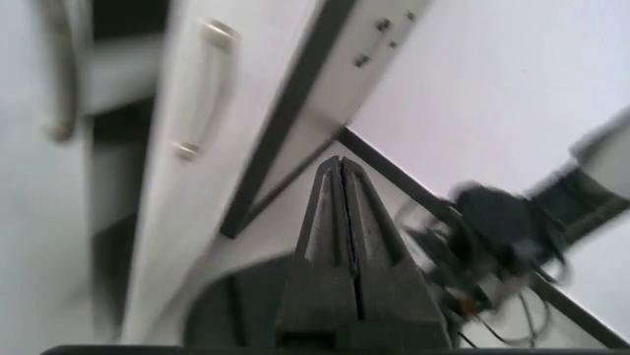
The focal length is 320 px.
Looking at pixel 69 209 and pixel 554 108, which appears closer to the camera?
pixel 69 209

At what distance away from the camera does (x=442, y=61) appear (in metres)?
0.970

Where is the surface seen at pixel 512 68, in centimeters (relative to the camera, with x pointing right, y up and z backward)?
(57.3, 32.4, -90.0)

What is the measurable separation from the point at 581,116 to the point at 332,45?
85.1cm

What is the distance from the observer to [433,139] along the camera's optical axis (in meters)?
1.099

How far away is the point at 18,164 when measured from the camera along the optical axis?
0.201 metres

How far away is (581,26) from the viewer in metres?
0.800

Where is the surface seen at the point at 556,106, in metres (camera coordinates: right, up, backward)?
(0.702, 0.215, -0.901)

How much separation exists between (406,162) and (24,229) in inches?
43.71

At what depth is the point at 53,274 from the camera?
282 mm

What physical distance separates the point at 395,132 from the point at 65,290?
3.410ft

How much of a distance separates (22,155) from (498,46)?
105.6cm

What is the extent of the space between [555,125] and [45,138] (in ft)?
3.773

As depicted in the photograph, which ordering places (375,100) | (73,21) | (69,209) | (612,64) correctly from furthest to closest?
(375,100), (612,64), (69,209), (73,21)

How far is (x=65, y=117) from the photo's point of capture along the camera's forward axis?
212mm

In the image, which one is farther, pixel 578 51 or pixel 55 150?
pixel 578 51

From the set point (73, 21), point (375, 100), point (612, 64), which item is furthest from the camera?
point (375, 100)

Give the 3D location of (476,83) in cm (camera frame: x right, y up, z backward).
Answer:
(49.8, 29.8, -95.6)

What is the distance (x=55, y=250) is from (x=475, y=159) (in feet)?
3.622

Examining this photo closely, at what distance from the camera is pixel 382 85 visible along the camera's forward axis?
1.086m

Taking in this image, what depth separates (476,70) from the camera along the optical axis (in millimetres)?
941

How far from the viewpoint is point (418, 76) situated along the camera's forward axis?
1.023 m

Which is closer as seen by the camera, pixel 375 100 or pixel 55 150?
pixel 55 150
